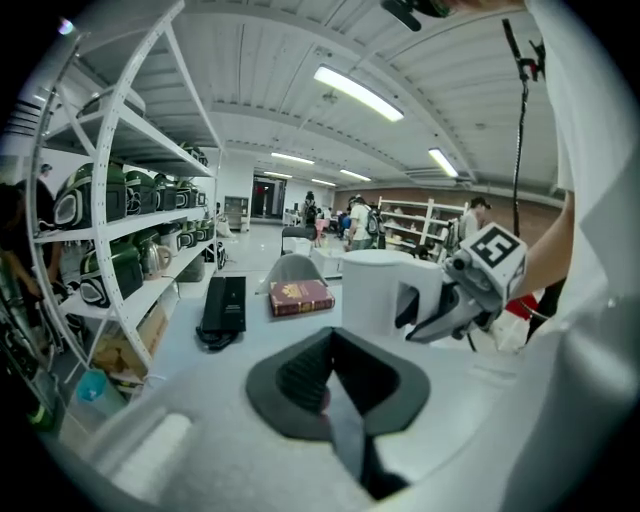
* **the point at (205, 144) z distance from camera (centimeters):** 133.9
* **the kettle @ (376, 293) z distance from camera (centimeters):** 19.0
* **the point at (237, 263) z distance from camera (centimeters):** 253.3
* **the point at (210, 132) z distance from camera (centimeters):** 106.1
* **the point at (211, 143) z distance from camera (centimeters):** 133.6
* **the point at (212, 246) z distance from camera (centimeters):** 207.2
